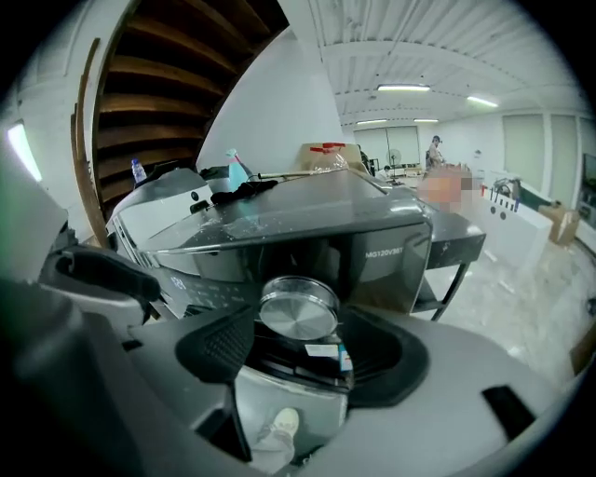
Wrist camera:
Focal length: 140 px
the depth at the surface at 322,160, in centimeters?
About 78.5 centimeters
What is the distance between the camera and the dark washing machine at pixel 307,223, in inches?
About 4.0 inches
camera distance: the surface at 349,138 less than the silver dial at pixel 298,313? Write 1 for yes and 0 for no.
0
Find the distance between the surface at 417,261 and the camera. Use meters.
About 0.081 meters
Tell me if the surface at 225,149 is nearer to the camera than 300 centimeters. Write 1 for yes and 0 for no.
1
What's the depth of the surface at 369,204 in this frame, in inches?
About 4.2 inches
